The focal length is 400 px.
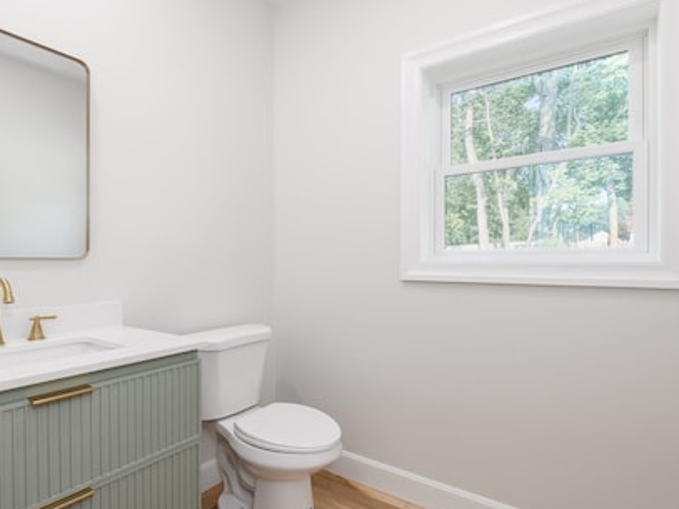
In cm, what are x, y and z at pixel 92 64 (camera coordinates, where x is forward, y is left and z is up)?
(163, 95, 73)

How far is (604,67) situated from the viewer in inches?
62.0

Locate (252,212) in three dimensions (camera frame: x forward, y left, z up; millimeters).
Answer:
(2224, 466, 221)

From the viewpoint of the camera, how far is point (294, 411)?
1773 mm

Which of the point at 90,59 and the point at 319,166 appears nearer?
the point at 90,59

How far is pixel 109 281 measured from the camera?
5.36 feet

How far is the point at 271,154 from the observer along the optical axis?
7.69 feet

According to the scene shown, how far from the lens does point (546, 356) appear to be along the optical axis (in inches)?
58.9

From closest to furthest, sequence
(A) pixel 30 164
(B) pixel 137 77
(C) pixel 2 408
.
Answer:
1. (C) pixel 2 408
2. (A) pixel 30 164
3. (B) pixel 137 77

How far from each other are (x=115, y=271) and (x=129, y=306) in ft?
0.50

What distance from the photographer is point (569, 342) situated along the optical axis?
1450 mm

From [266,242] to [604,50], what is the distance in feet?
5.86

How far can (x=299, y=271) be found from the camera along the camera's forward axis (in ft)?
7.33

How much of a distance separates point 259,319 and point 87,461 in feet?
3.98

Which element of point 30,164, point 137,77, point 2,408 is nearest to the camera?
point 2,408

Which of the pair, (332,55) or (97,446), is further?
(332,55)

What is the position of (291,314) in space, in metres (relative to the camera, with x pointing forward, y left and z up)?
(2.27, 0.27, -0.35)

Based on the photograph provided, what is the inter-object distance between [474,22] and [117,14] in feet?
4.80

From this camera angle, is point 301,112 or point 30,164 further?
point 301,112

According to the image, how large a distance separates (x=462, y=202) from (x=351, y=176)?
568 millimetres

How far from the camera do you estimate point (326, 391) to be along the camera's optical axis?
2110mm

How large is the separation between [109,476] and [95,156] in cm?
116

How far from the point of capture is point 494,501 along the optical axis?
5.22 ft
